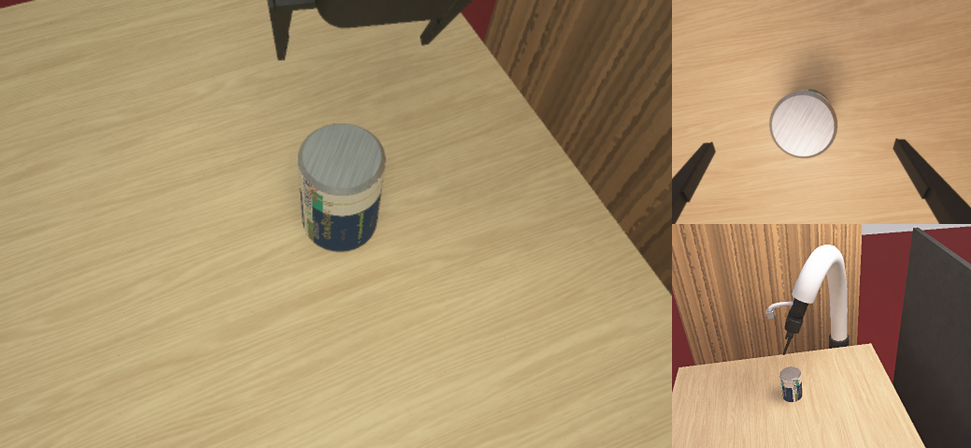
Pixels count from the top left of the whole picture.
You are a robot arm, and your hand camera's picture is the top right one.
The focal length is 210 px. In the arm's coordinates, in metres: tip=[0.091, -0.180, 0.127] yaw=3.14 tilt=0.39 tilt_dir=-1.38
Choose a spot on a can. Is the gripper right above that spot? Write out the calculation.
Can: at (803, 124)
Spot straight below the gripper: (811, 116)
Gap right in the image ≈ -0.008 m
Gap up in the image ≈ -0.009 m
Image right, in the arm's axes = (cos(yaw), sin(yaw)) = (cos(3.14), sin(3.14)) = (-1.000, 0.002)
Image up, in the arm's axes = (-sin(yaw), cos(yaw)) = (-0.002, -1.000)
Move = gap right * image right + gap up * image up = -0.008 * (-1.000, 0.002) + (-0.009) * (-0.002, -1.000) = (0.008, 0.009) m
New position = tip + move = (0.091, -0.180) + (0.008, 0.009) = (0.099, -0.171) m
Length of the move = sqrt(0.008^2 + 0.009^2) = 0.012 m
Lined up (within 0.02 m)? 0.012 < 0.02, so yes
